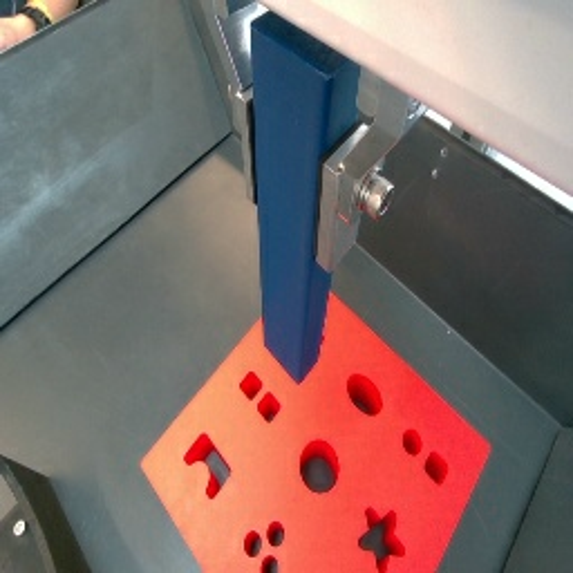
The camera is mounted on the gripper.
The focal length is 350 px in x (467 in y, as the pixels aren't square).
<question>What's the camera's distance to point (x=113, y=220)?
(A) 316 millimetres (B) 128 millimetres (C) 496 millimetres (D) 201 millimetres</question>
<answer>(C) 496 millimetres</answer>
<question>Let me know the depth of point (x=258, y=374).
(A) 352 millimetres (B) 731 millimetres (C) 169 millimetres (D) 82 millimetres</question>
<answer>(A) 352 millimetres</answer>
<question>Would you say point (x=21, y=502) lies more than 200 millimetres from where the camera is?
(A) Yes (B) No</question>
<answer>(A) Yes</answer>
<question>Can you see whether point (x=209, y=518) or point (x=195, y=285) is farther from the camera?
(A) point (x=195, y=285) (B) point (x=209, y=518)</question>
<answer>(A) point (x=195, y=285)</answer>
